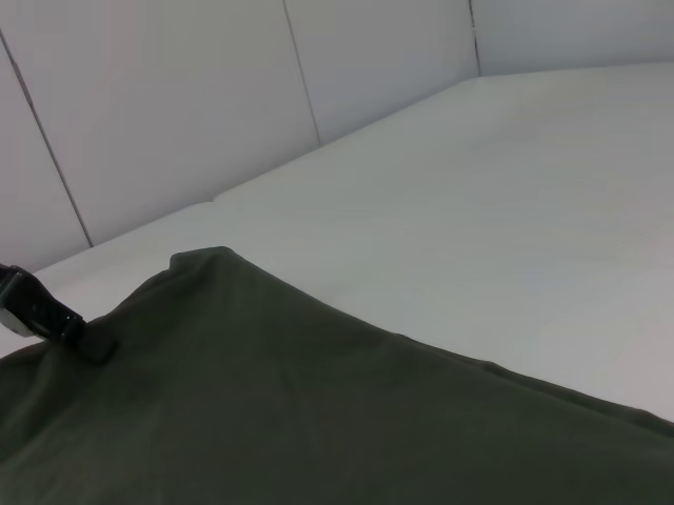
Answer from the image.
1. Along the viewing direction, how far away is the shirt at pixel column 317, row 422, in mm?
352 millimetres.
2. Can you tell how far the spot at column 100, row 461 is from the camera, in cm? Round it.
37 centimetres.
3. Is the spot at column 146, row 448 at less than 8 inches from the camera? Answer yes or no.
No.
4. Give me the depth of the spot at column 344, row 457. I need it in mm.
321 millimetres.
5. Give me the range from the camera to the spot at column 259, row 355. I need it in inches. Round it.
17 inches.
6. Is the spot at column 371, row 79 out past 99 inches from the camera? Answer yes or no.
No.
